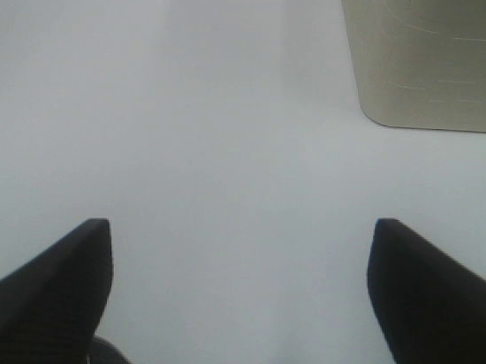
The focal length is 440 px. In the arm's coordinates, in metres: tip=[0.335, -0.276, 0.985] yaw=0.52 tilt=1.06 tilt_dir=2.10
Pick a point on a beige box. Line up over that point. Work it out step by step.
Beige box: at (434, 12)
Spot straight below the gripper: below the image
Gap right in the image ≈ 0.155 m
Gap up in the image ≈ 0.245 m
Image right, in the arm's axes = (cos(yaw), sin(yaw)) = (cos(0.52), sin(0.52)) = (0.868, 0.497)
Image up, in the arm's axes = (-sin(yaw), cos(yaw)) = (-0.497, 0.868)
Move = gap right * image right + gap up * image up = 0.155 * (0.868, 0.497) + 0.245 * (-0.497, 0.868) = (0.013, 0.290) m
Target = tip + move = (0.335, -0.276) + (0.013, 0.290) = (0.348, 0.014) m
Length of the move = sqrt(0.013^2 + 0.290^2) = 0.290 m
Lined up already (within 0.02 m)? 0.290 >= 0.02, so no
